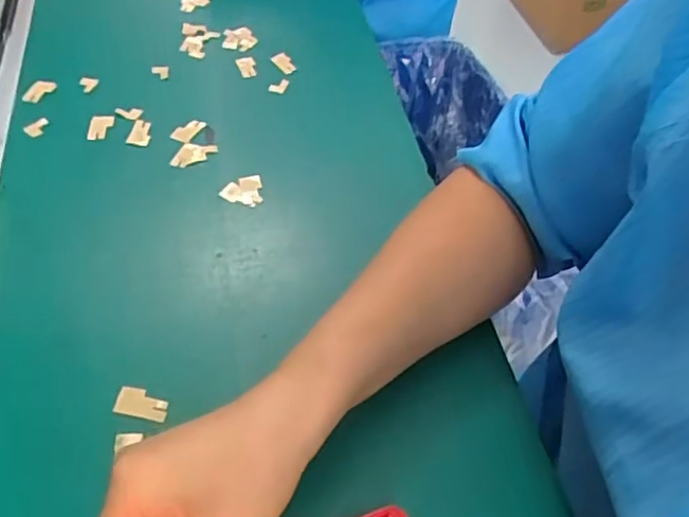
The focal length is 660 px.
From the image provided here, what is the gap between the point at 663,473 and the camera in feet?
0.833

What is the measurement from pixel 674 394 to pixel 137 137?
0.394 metres

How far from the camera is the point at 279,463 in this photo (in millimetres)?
277

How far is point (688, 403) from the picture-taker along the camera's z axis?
0.252m

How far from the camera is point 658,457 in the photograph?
25.8 cm

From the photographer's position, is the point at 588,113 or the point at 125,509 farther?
the point at 588,113

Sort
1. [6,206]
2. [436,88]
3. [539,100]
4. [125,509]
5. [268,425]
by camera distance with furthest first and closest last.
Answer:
[436,88]
[6,206]
[539,100]
[268,425]
[125,509]

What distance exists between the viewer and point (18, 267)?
0.508m

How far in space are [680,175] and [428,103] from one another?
0.673 meters

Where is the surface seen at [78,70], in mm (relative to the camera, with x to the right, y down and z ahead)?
(-212, -150, 527)

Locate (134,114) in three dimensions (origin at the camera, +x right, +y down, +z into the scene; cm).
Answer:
(-16.0, -11.0, 50.4)

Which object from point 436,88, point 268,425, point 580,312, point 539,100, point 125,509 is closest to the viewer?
point 125,509

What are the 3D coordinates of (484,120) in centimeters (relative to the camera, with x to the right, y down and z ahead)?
(17.8, -17.6, 84.0)

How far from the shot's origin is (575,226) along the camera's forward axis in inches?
13.77

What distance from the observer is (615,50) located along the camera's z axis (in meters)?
0.317

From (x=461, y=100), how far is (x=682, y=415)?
0.681m

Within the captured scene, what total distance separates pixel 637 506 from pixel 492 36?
1.949 metres

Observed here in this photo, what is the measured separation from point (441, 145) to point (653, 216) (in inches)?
26.07

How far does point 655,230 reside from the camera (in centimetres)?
26.6

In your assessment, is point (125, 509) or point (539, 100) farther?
point (539, 100)

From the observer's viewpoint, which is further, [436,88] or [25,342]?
[436,88]

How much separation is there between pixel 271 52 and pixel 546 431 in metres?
0.384

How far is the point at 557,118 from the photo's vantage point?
0.338 meters
